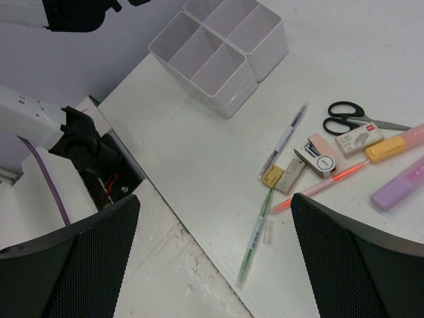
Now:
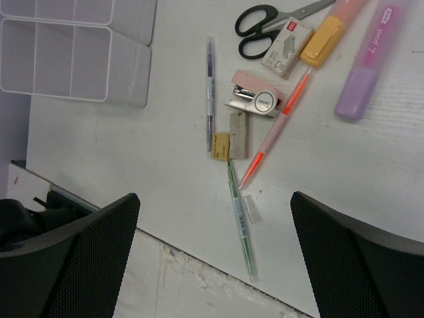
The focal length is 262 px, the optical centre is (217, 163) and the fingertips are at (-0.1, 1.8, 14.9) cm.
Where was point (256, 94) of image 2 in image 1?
[322, 155]
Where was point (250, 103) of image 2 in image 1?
[314, 158]
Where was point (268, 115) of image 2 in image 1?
[322, 174]
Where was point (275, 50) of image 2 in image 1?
[350, 136]
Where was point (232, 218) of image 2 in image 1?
[249, 231]
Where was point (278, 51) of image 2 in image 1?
[352, 137]
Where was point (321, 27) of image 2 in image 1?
[390, 139]
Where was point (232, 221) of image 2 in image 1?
[248, 233]
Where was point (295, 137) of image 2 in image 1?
[331, 199]
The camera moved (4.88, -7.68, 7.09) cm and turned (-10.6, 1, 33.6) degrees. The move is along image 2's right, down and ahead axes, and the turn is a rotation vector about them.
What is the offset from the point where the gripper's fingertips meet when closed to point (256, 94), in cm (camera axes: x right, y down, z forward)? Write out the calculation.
In image 1: (322, 155)
Lens distortion: small
With the camera's turn undone = (322, 155) rotated by (10.6, -1, -33.6) degrees = (285, 50)
Parallax in y = 50 − 94 = -44 px
Pixels from centre = 50 − 163 = -113 px
Depth = (focal length × move down − pixels from centre × move ahead) ÷ parallax = (262 × (-7.68) − (-113) × 7.09) ÷ (-44) = (-2012.16 − (-801.17)) ÷ (-44) = -1210.99 ÷ (-44) = 27.5 cm
Right of the camera = (x − centre x) × depth ÷ focal length = (256 − 217) × 27.5 ÷ 262 = 4.1 cm
Down from the camera = (y − centre y) × depth ÷ focal length = (94 − 163) × 27.5 ÷ 262 = -7.2 cm
From the fingertips = (right, down, depth) − fingertips = (4.1, -7.2, 27.5) − (-0.1, 1.8, 14.9) = (4.2, -9.0, 12.6) cm
Between the fingers? no
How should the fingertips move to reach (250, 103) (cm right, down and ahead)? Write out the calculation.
In image 1: (314, 158)
Lens distortion: small
With the camera's turn undone = (314, 158) rotated by (10.6, -1, -33.6) degrees = (279, 58)
Parallax in y = 58 − 103 = -45 px
Pixels from centre = 58 − 163 = -105 px
Depth = (focal length × move down − pixels from centre × move ahead) ÷ parallax = (262 × (-7.68) − (-105) × 7.09) ÷ (-45) = (-2012.16 − (-744.45)) ÷ (-45) = -1267.71 ÷ (-45) = 28.2 cm
Right of the camera = (x − centre x) × depth ÷ focal length = (250 − 217) × 28.2 ÷ 262 = 3.6 cm
Down from the camera = (y − centre y) × depth ÷ focal length = (103 − 163) × 28.2 ÷ 262 = -6.5 cm
From the fingertips = (right, down, depth) − fingertips = (3.6, -6.5, 28.2) − (-0.1, 1.8, 14.9) = (3.7, -8.3, 13.3) cm
Between the fingers? no
